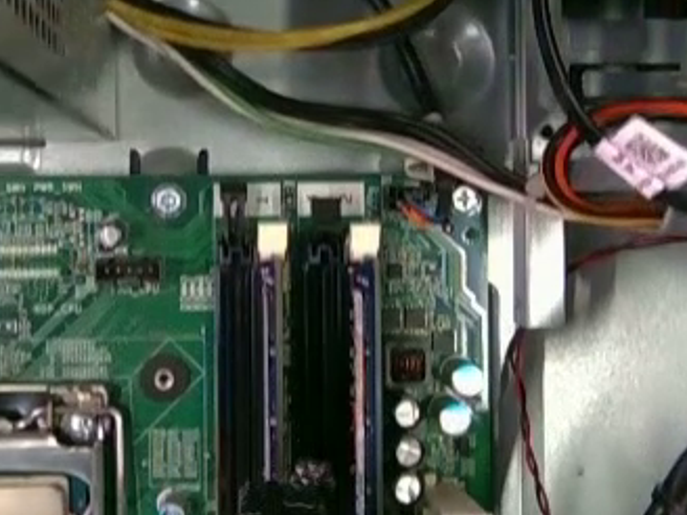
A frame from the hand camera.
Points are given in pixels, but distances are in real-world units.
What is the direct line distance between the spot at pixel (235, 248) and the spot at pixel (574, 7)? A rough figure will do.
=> 0.11 m
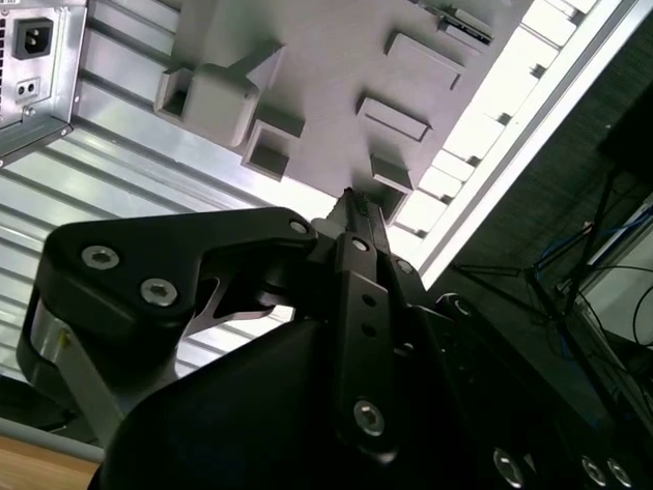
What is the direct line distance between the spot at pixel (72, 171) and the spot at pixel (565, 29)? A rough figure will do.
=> 0.41 m
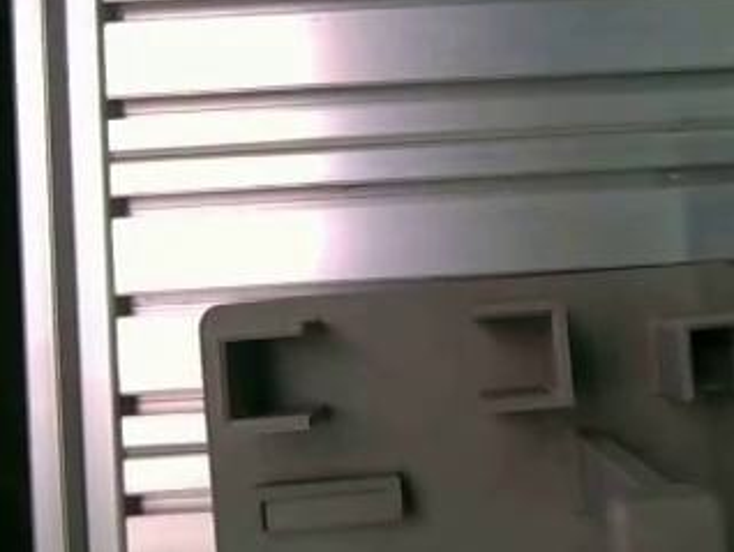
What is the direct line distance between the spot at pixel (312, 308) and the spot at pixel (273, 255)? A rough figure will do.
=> 0.03 m
